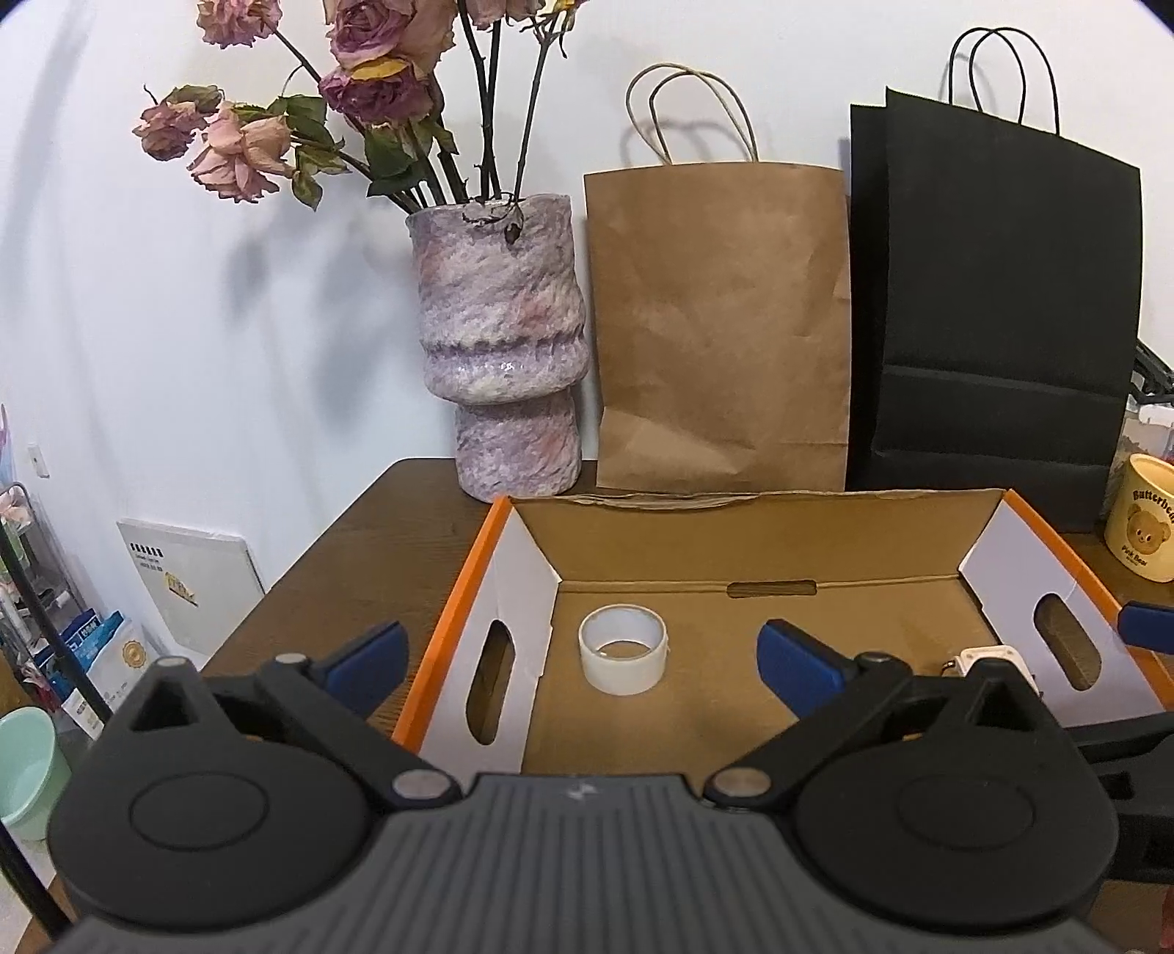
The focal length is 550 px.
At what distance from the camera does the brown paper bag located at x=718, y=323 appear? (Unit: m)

0.382

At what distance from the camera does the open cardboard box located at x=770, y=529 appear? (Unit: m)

0.306

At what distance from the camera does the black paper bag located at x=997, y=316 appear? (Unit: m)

0.290

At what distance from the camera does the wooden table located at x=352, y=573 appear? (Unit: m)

0.368

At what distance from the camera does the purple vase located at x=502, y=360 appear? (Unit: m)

0.370

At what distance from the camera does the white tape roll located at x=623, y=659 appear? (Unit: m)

0.252

